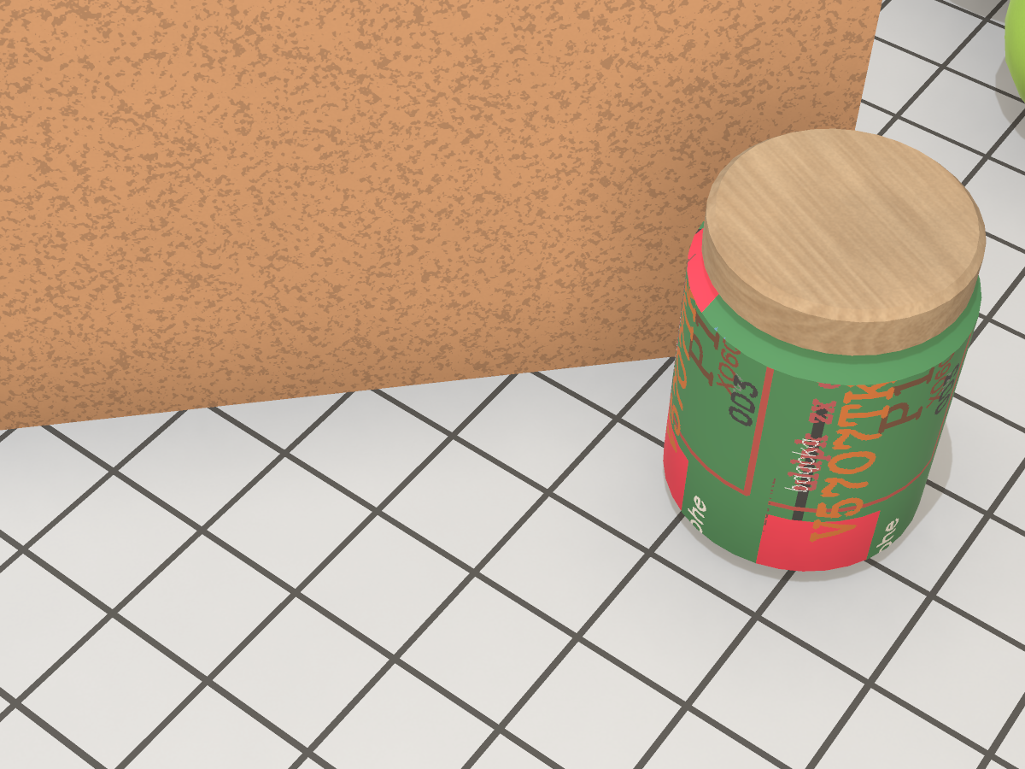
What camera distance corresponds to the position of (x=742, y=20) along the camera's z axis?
41.7cm

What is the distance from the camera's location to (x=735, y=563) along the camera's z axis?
458 mm

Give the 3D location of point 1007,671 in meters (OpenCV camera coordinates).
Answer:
(0.125, 0.073, 0.437)

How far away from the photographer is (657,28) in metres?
0.415

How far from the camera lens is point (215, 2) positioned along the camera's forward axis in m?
0.389

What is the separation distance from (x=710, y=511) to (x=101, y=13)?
19.4 centimetres

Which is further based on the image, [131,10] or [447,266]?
[447,266]

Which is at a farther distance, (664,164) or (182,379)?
(182,379)

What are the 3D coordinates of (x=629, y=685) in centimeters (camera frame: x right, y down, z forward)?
(2.9, 7.5, 43.3)

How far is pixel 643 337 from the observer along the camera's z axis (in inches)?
19.61

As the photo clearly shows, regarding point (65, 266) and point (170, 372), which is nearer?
point (65, 266)

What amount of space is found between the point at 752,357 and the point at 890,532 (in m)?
0.080

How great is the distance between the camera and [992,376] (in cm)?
50.3

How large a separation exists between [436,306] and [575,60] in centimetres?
8.8

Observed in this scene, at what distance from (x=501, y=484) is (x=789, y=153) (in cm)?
12.3

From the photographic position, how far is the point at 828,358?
0.394 metres

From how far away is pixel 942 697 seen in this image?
1.418 feet
